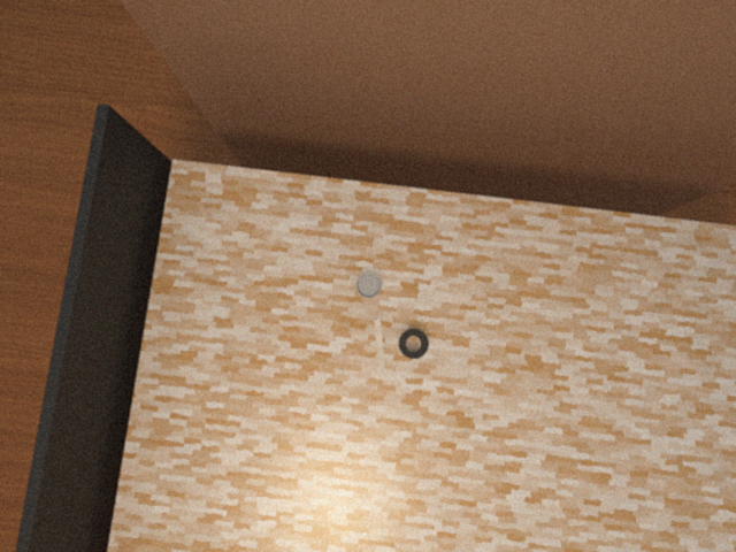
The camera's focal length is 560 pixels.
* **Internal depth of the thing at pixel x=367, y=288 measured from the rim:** 0.8 cm
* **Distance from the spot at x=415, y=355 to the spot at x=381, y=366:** 7.3 cm
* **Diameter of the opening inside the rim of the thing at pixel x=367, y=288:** 4.9 cm
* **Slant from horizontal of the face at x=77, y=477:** 90°
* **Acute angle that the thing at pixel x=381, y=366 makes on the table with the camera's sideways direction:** 85°
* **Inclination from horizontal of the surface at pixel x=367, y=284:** 1°
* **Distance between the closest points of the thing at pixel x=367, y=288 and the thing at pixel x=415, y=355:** 9.4 cm
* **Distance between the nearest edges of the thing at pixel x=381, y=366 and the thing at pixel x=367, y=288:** 4.5 cm
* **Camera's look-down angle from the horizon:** 83°
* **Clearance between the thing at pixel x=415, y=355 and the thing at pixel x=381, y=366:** 3.2 cm
